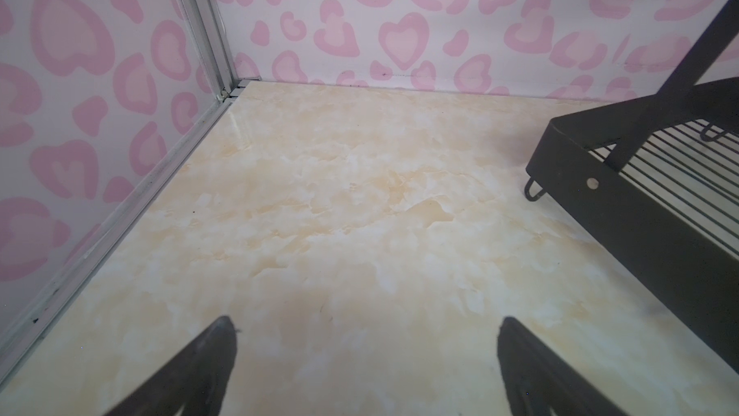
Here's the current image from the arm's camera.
- From the tips of the fingers, how far is it to the rack at (642, 211) (cm)?
= 20.5
